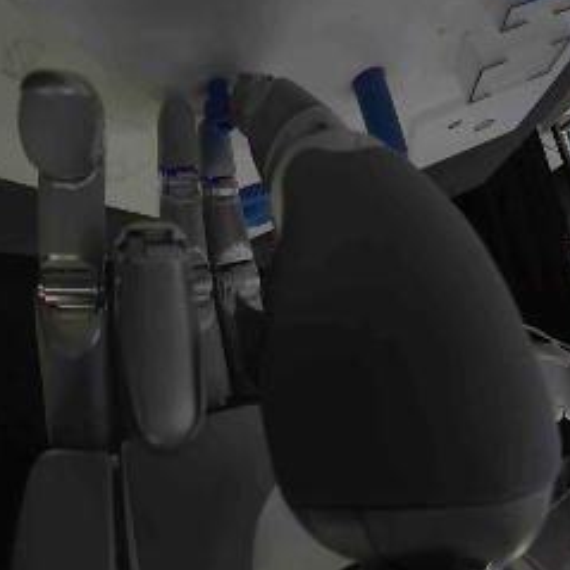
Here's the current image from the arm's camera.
which nearer point (3, 201) or point (165, 17):
point (165, 17)
point (230, 46) depth from viewpoint:
94 mm
point (139, 39) depth (from camera):
78 mm
which farther point (425, 5) or point (151, 48):
point (425, 5)
point (184, 32) range from camera:
82 mm
